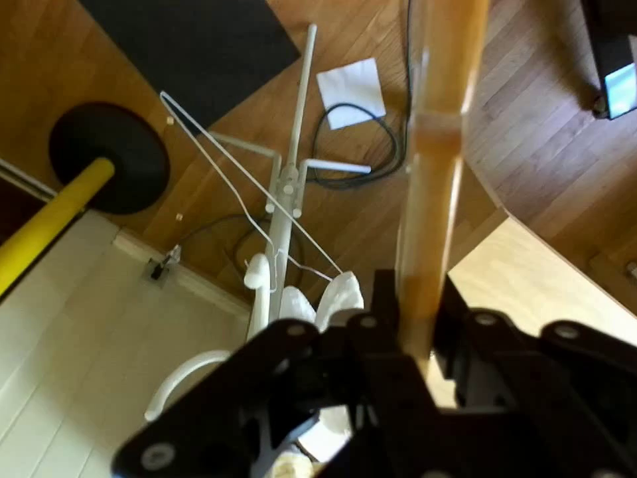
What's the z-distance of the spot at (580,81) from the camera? approx. 52.4 inches
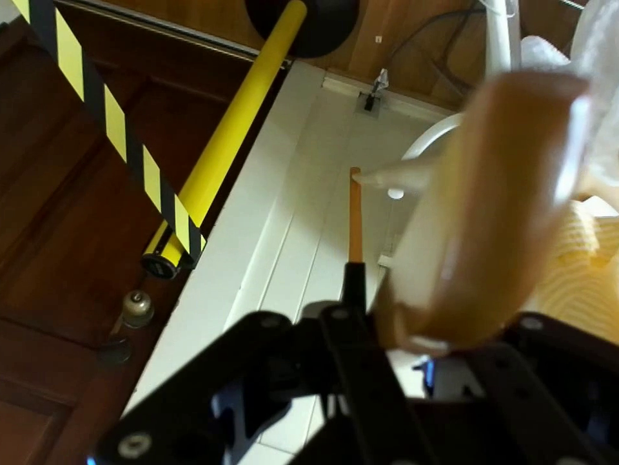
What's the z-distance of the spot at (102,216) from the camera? approx. 44.5 inches
